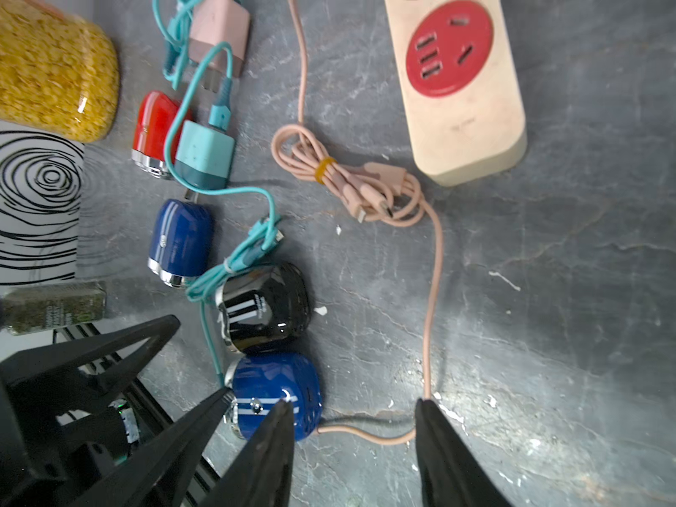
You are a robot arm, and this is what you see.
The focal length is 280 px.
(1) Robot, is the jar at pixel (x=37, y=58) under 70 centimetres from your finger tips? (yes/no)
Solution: yes
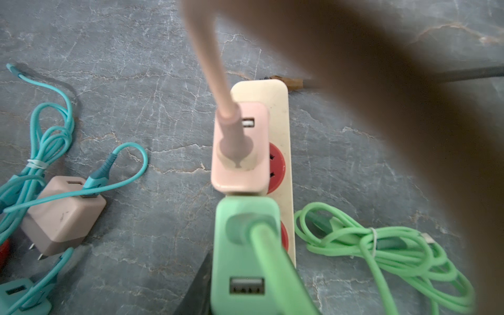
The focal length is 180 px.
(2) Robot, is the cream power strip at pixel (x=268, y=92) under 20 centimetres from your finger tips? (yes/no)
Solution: yes
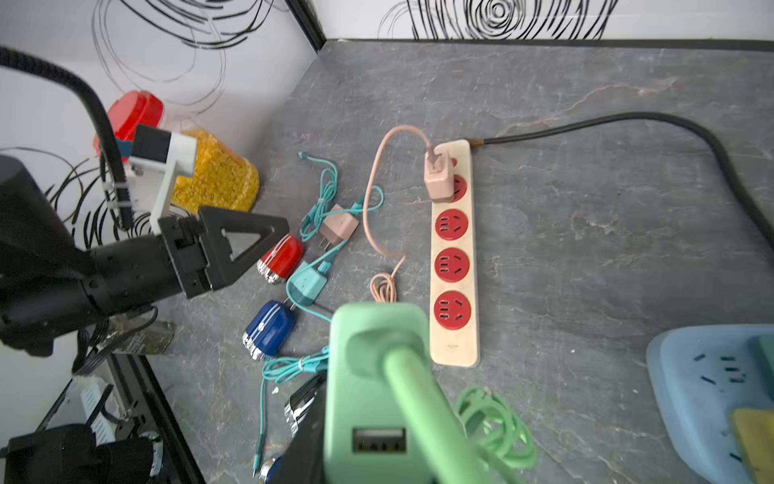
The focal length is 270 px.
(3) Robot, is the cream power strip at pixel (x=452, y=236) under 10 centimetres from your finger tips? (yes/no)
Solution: no
